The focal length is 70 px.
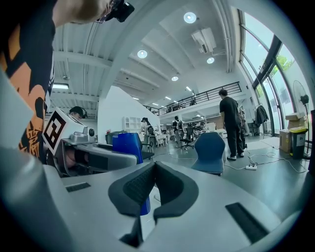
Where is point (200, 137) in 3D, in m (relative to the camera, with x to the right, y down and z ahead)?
(0.675, 0.207, 1.068)

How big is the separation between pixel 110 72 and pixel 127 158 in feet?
6.701

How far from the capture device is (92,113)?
140.46 inches

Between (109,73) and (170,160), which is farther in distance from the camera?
(170,160)

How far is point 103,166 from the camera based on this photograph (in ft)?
0.274

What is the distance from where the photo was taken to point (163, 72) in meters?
5.329

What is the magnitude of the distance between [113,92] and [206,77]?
614.4 centimetres

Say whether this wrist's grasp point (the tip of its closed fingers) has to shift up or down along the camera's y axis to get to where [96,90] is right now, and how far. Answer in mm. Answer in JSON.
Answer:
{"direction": "up", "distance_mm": 1294}

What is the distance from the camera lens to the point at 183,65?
4522 mm

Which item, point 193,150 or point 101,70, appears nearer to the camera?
point 101,70

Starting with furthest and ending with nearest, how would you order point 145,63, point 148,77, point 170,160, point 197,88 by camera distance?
point 148,77 → point 197,88 → point 145,63 → point 170,160

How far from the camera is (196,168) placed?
778 mm

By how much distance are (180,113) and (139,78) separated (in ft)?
14.755

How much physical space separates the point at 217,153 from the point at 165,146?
3702 mm

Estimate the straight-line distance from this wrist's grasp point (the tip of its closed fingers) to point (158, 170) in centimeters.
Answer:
1.8

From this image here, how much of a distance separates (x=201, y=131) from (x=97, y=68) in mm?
6229

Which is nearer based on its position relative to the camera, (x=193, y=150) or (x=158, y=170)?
(x=158, y=170)

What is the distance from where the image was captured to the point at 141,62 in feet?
13.807

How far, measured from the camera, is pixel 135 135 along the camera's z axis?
13.6 centimetres

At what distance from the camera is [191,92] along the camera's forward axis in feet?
18.915

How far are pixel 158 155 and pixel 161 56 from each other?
18.997ft

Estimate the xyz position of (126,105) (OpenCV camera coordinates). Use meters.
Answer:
(-1.590, -0.958, 3.555)

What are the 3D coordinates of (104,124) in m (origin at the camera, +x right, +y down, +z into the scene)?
(-1.989, -0.006, 2.483)

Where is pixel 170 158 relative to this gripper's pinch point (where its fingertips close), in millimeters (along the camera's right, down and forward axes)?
(447, 1101, 2284)

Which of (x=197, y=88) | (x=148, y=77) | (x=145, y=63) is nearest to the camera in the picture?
(x=145, y=63)

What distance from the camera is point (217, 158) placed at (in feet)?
2.766

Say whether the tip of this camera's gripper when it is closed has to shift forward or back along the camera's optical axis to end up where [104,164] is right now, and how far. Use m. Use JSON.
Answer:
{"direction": "back", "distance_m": 0.022}
